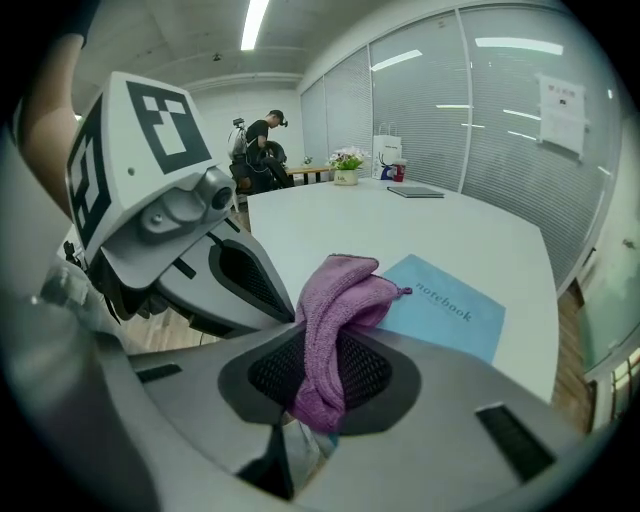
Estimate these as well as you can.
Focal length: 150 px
Q: What distance is the purple cloth seen at column 335, row 310 from the camera at? Use m.
A: 0.098
Q: the depth at pixel column 252, row 305? Use m.
A: 0.094
Q: Please verify whether the lens is less than 0.7 meters from pixel column 390, row 134. Answer yes or no.
A: no
Q: Pixel column 308, row 347 — depth? Use m.
A: 0.090
Q: Camera distance of pixel column 400, row 296? Use m.
A: 0.152
Q: How far back from the lens is pixel column 342, row 212? Use m.
A: 0.397
Q: For the log: distance between pixel column 342, row 212 and the purple cloth seen at column 335, row 310? Use m.
A: 0.336
